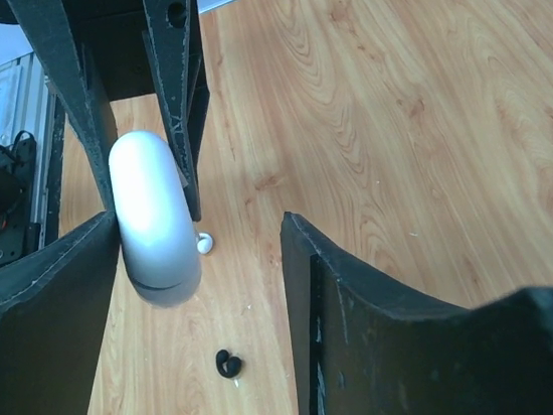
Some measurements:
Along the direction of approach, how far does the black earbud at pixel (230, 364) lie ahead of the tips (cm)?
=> 3.8
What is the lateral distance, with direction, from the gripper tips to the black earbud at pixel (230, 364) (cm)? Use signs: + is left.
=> -2.3
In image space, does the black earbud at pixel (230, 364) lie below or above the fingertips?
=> below
